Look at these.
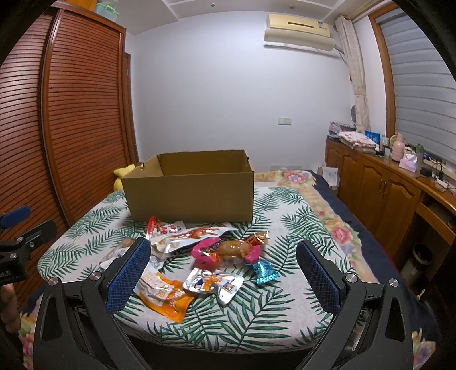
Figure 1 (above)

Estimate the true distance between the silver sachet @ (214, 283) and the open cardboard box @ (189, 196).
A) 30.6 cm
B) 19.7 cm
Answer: B) 19.7 cm
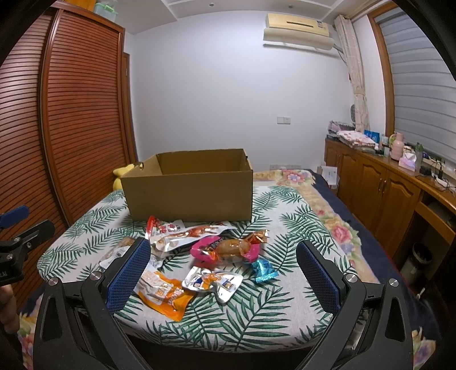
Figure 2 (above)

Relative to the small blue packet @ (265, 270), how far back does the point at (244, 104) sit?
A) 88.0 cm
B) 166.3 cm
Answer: B) 166.3 cm
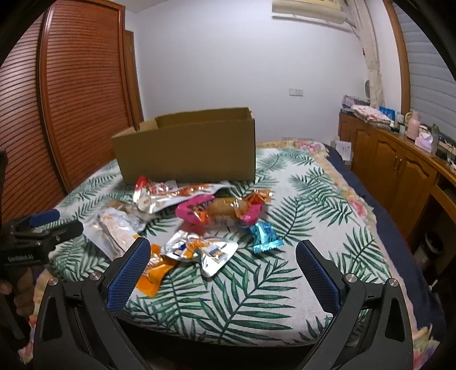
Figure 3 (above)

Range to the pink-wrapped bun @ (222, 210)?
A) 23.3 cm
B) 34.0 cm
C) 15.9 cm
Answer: A) 23.3 cm
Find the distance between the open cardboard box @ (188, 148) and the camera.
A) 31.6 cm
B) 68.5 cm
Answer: A) 31.6 cm
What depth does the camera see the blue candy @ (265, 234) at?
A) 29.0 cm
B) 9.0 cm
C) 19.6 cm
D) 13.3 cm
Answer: C) 19.6 cm
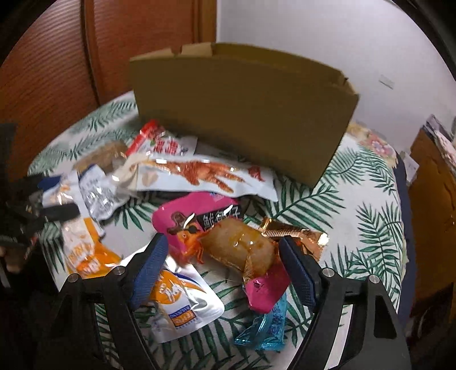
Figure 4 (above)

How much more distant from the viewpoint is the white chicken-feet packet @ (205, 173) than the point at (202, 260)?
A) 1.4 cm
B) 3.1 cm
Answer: B) 3.1 cm
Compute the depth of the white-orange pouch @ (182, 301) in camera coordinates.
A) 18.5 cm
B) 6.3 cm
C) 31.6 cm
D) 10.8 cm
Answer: D) 10.8 cm
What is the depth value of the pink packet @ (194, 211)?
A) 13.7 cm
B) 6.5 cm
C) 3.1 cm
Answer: A) 13.7 cm
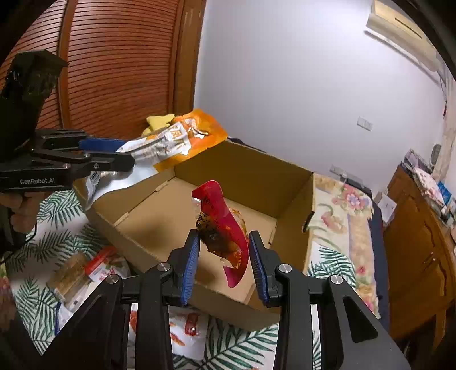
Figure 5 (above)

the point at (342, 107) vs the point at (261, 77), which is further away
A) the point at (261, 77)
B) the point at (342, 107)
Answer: A) the point at (261, 77)
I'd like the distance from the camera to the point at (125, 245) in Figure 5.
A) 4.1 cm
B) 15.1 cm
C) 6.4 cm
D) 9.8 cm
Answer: B) 15.1 cm
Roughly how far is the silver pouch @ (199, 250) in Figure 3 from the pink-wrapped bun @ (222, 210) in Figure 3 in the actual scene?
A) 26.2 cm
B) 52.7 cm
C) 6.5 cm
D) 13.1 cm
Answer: C) 6.5 cm
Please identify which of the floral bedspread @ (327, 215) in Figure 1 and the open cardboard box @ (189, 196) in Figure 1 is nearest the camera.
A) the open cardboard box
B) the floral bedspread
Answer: A) the open cardboard box
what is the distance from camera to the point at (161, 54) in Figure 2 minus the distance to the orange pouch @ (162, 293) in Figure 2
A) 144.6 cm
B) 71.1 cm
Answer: A) 144.6 cm
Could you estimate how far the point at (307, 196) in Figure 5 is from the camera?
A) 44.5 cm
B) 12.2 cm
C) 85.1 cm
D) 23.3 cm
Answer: D) 23.3 cm
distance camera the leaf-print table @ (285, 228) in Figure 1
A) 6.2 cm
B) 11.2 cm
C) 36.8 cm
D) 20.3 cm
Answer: C) 36.8 cm
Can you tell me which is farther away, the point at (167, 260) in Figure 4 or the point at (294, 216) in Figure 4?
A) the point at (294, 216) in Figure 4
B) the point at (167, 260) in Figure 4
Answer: A) the point at (294, 216) in Figure 4
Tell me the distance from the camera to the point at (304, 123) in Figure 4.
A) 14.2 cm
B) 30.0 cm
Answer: A) 14.2 cm
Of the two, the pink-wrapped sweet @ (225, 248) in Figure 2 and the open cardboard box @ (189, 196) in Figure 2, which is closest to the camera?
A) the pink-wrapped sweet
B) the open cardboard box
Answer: A) the pink-wrapped sweet
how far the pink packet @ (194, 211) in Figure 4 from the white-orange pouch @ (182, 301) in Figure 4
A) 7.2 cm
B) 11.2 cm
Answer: A) 7.2 cm
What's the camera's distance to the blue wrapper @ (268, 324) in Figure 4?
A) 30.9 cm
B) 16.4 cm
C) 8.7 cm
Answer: C) 8.7 cm
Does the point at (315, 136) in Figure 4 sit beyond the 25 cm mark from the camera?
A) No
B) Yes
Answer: A) No
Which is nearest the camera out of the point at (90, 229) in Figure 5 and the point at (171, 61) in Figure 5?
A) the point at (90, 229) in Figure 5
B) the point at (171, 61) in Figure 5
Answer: A) the point at (90, 229) in Figure 5
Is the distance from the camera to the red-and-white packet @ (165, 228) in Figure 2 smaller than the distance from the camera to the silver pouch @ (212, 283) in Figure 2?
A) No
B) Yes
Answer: A) No
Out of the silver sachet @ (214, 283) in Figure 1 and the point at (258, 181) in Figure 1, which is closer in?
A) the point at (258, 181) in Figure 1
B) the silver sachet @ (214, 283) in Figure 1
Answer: B) the silver sachet @ (214, 283) in Figure 1
